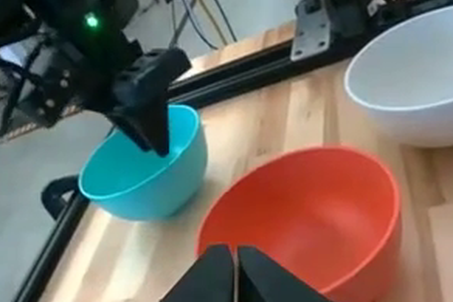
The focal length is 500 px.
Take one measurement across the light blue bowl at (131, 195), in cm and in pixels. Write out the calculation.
True span ~ 14.0 cm
Edges: (90, 198), (205, 144)
Span in the image = sqrt((205 - 90)**2 + (198 - 144)**2) = 127 px
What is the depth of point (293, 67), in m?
0.641
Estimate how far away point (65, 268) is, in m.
0.576
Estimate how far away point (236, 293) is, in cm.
8.9
